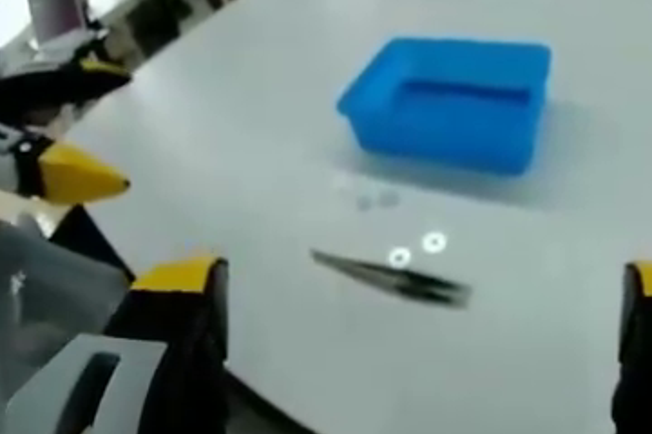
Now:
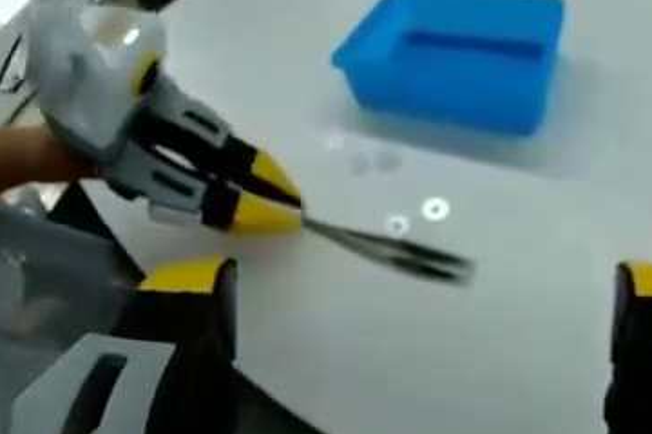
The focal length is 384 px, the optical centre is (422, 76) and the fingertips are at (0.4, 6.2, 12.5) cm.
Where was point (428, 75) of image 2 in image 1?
[426, 120]
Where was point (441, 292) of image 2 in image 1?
[441, 314]
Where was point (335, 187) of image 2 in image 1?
[341, 222]
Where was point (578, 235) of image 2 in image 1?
[570, 260]
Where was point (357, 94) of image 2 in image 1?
[360, 138]
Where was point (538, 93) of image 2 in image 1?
[527, 135]
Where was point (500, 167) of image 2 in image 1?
[494, 203]
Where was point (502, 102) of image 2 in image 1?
[494, 144]
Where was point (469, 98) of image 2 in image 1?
[465, 142]
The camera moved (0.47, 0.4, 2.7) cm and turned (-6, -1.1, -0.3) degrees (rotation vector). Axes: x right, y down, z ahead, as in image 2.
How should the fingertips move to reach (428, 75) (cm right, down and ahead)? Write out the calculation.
Match in image 1: (426, 120)
Lens distortion: small
With the camera's turn undone = (426, 120) rotated by (6, 1.1, 0.3) degrees = (433, 80)
Disparity in x = 433 - 428 = 5 px, too small to triangulate
Depth ≈ 27.1 cm
Right of the camera = (x - centre x) × depth / focal length = (428 - 422) × 27.1 / 384 = 0.4 cm
Down from the camera = (y - centre y) × depth / focal length = (75 - 76) × 27.1 / 384 = -0.1 cm
Offset = (right, down, depth) - fingertips = (0.4, -0.1, 27.1) - (0.4, 6.2, 12.5) = (0.0, -6.3, 14.6) cm
Would closing now pinch that exact spot? no
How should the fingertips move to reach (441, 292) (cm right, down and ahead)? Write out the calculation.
Match in image 1: (441, 314)
Lens distortion: too large to triangulate
Depth ≈ 19.8 cm
Right of the camera ≈ 1.1 cm
Down from the camera ≈ 12.5 cm
Offset = (right, down, depth) - fingertips = (1.1, 12.5, 19.8) - (0.4, 6.2, 12.5) = (0.7, 6.3, 7.3) cm
Would closing now pinch that exact spot? no
